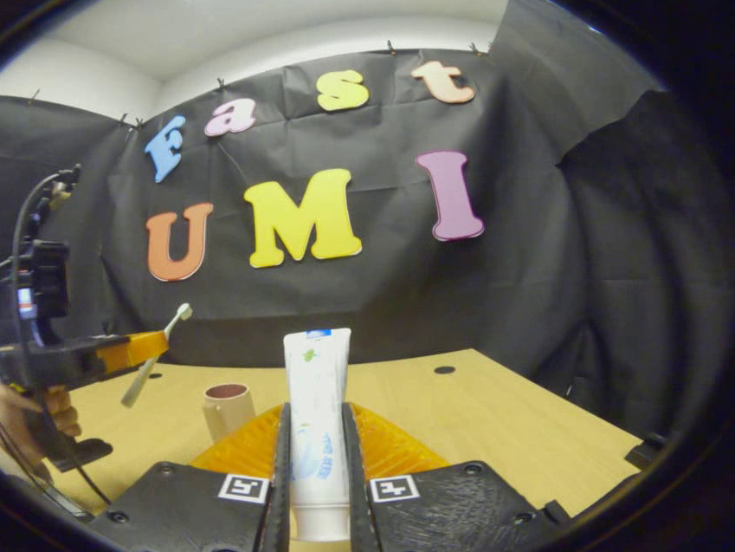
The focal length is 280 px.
[request] What's the distance from my viewpoint to pixel (341, 383)? No need to be exact. Don't use digits.
[reply] fourteen centimetres
[request] What's the camera-distance offset of the desktop at (475, 412) beyond the beige cup at (228, 408)? No need to be exact. Don't use digits.
[reply] seven centimetres
[request] What's the depth to the white toothpaste tube at (316, 393)? No need to be exact. Don't use digits.
[reply] thirteen centimetres
[request] Distance from camera to pixel (256, 240): does it exceed 100 centimetres?
[reply] no
[request] Tell me the distance from the viewpoint to pixel (247, 288). No need to be exact. Don't use digits.
[reply] eighty-three centimetres
[request] Tell me which of pixel (121, 258) and pixel (444, 269) sits nearer to the lens.
[reply] pixel (444, 269)
[request] Depth estimate for pixel (150, 296), please. No need to be exact. Don't use digits.
[reply] eighty-six centimetres
